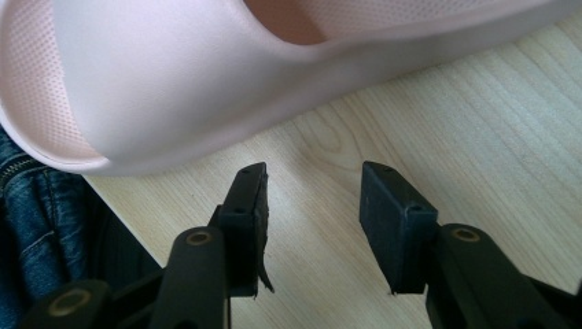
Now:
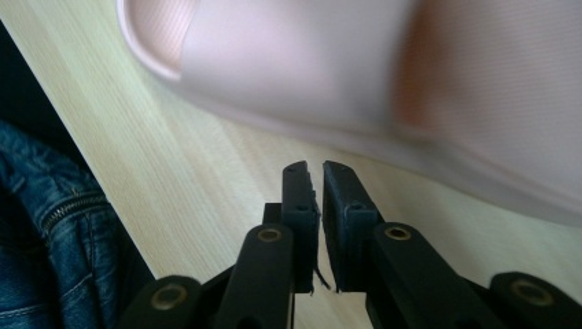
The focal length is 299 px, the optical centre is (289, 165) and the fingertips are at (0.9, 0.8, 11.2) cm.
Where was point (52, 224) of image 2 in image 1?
[6, 180]
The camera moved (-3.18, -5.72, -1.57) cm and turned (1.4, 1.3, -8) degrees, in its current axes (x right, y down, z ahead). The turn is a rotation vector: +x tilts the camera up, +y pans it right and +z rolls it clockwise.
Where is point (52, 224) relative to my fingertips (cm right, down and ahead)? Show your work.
Same point in image 1: (6, 180)
Lens distortion: small
With the camera's turn undone = (6, 180) rotated by (-1.4, -1.3, 8) degrees = (-7, 147)
Parallax in y = 147 - 224 = -77 px
Pixels from centre = 147 - 165 = -18 px
Depth = (focal length × move down - pixels from centre × move ahead) / parallax = (299 × (-5.72) - (-18) × (-1.57)) / (-77) = (-1710.28 - 28.26) / (-77) = -1738.54 / (-77) = 22.6 cm
Right of the camera ≈ -18.1 cm
Down from the camera ≈ 4.5 cm
From the fingertips = (right, down, depth) - fingertips = (-18.1, 4.5, 22.6) - (0.9, 0.8, 11.2) = (-19.0, 3.7, 11.4) cm
Would closing now pinch that exact spot? no
